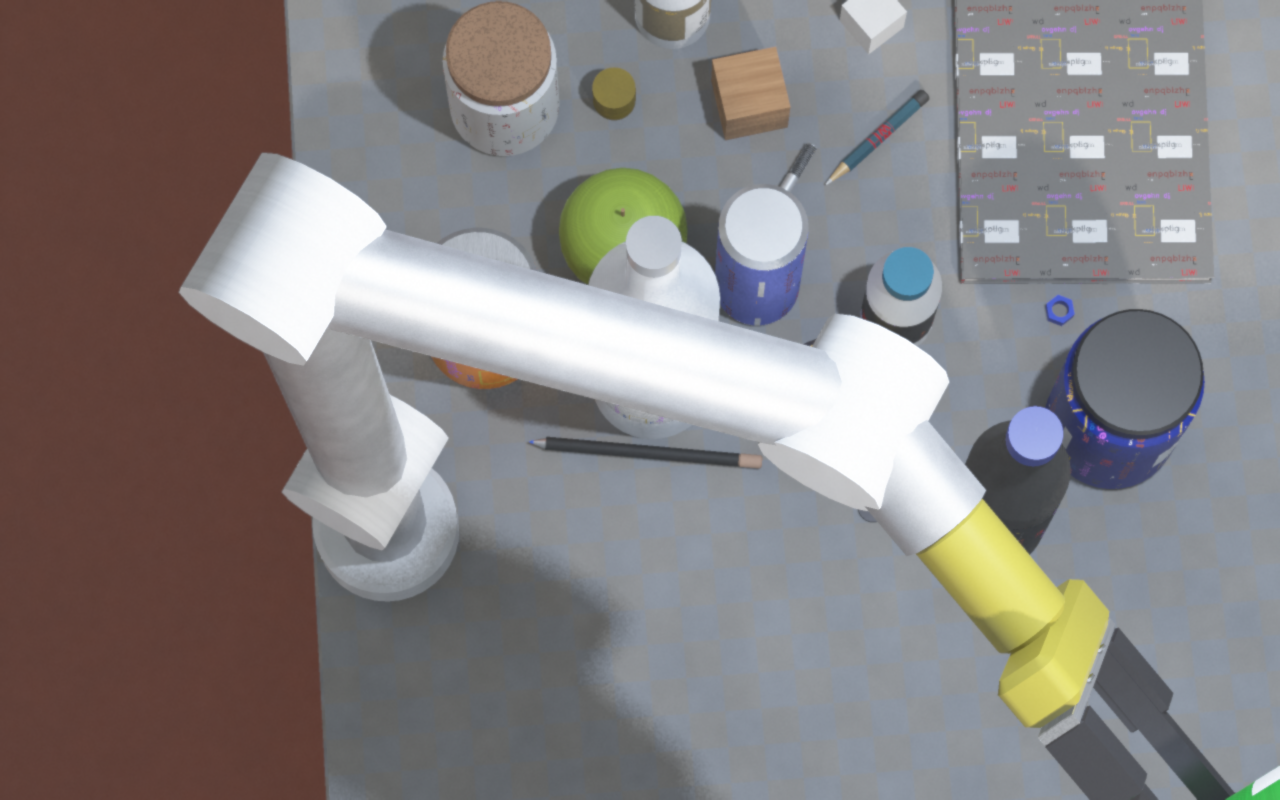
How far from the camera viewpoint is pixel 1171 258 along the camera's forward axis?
2.228 metres

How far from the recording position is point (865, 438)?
1.709 meters

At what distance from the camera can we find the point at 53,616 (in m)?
3.041

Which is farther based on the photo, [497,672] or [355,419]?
[497,672]

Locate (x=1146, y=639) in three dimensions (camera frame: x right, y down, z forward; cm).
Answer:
(30.9, 14.6, 218.4)

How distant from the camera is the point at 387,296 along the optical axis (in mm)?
1623

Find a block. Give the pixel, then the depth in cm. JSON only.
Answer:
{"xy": [750, 93], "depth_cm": 222.6}

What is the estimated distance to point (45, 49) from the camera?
10.377 ft

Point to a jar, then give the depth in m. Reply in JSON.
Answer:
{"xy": [501, 78], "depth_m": 2.157}

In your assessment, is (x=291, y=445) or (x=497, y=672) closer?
(x=497, y=672)

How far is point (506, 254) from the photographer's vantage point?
2129 mm

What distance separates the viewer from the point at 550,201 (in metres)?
2.251

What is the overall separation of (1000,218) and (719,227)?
8.54 inches

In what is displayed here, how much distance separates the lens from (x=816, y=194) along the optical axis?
2252 millimetres

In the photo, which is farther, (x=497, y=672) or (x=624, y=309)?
(x=497, y=672)

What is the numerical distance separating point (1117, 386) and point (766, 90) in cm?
30.8

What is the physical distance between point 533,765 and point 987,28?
0.546 metres

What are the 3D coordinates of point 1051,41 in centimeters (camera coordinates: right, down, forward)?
(26.0, -22.6, 226.3)

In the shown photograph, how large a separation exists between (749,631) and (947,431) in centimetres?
17.6
